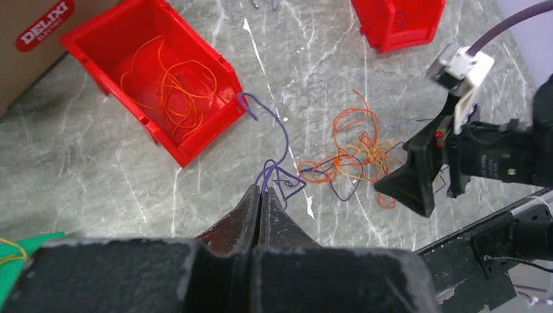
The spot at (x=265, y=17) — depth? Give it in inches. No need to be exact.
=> 18 in.
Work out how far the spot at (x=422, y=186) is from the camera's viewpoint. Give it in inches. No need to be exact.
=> 12 in.
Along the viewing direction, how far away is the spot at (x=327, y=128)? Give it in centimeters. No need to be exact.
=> 44 cm.
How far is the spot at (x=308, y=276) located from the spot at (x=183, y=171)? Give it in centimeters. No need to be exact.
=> 36 cm.
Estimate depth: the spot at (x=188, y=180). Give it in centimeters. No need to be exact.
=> 37 cm.
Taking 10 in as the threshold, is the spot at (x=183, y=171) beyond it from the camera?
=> Yes.
